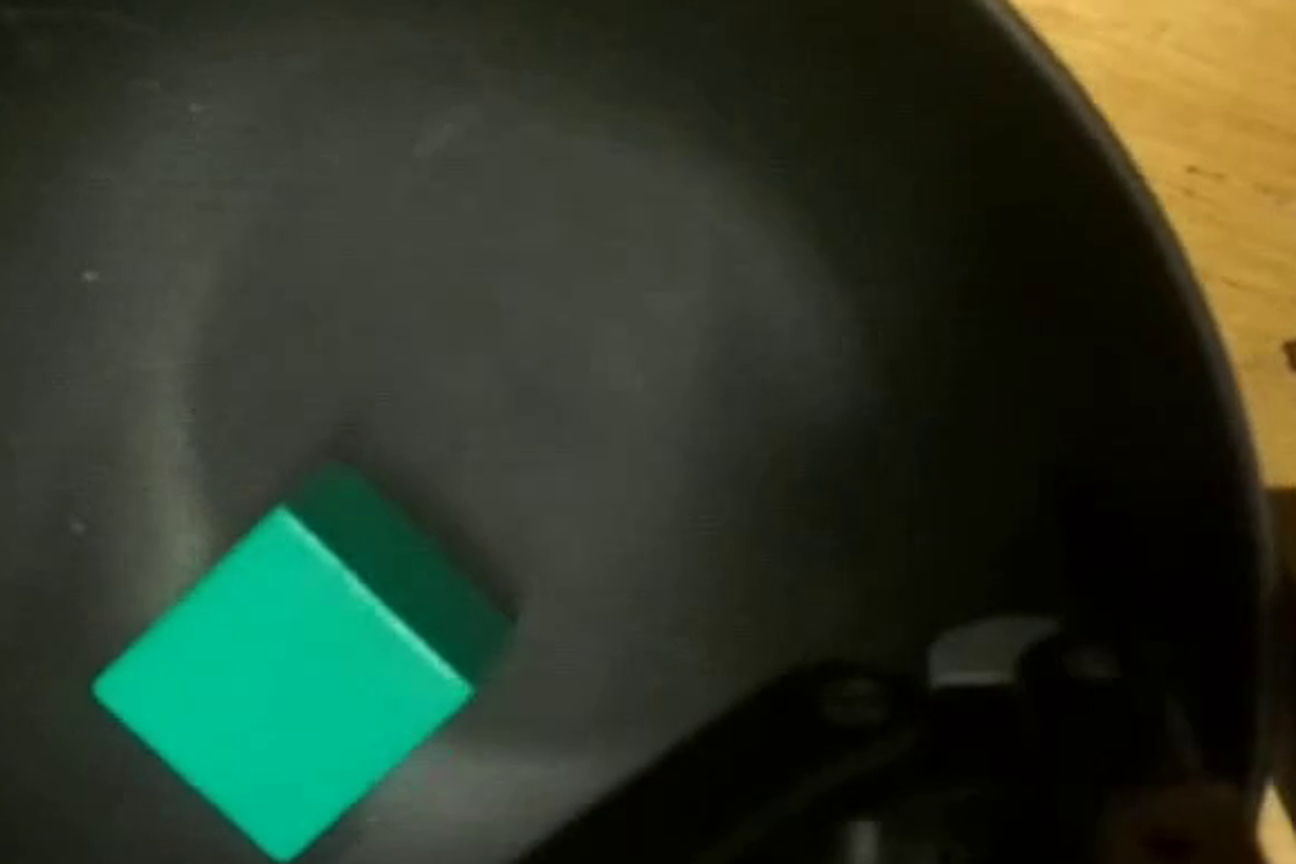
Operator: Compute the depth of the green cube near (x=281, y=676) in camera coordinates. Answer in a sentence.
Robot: That's 18.4 cm.
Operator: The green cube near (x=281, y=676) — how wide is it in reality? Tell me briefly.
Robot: 3.8 cm or so.
